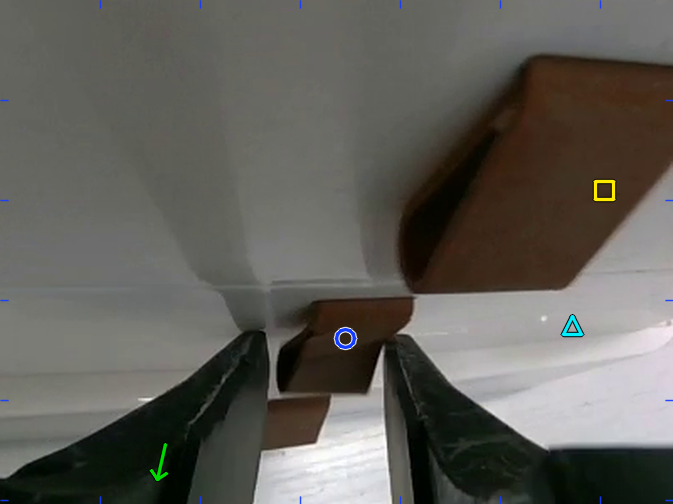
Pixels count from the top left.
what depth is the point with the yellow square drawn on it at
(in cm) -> The camera is 8.4 centimeters from the point with the yellow square drawn on it.
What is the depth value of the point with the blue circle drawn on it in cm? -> The depth is 14.3 centimeters.
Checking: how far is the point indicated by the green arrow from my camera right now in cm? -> Estimated at 7.7 centimeters.
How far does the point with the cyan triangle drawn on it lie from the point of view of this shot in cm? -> Looks like 18.7 centimeters.
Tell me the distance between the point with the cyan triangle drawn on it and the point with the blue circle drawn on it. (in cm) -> 7.9 centimeters or so.
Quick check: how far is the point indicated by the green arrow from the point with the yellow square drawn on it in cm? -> It's about 6.6 centimeters.
